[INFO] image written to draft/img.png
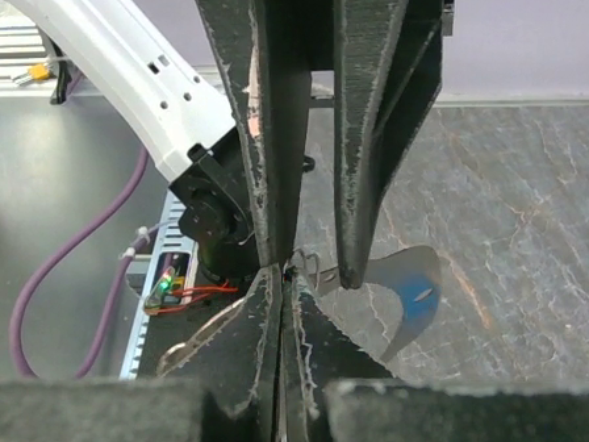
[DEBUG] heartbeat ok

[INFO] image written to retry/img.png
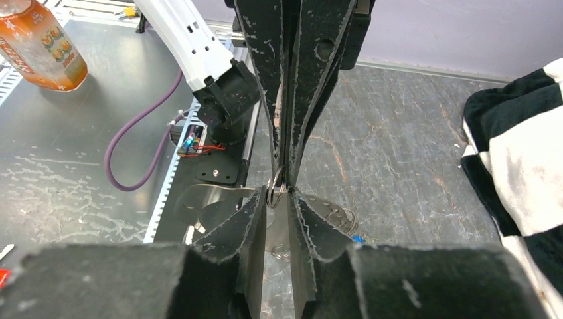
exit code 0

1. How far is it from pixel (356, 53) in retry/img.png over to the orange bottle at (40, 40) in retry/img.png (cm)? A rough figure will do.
approx. 52 cm
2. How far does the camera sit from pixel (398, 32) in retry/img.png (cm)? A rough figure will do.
approx. 64 cm
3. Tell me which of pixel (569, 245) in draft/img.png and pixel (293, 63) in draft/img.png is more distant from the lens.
pixel (569, 245) in draft/img.png
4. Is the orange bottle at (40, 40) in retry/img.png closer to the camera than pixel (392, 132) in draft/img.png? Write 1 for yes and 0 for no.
0
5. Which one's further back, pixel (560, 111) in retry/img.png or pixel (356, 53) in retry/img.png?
pixel (560, 111) in retry/img.png
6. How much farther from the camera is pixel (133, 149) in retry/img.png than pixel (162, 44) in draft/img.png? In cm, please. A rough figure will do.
9 cm
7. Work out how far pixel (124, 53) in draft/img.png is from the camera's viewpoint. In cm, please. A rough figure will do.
approx. 38 cm
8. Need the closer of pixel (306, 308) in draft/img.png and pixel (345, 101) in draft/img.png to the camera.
pixel (306, 308) in draft/img.png
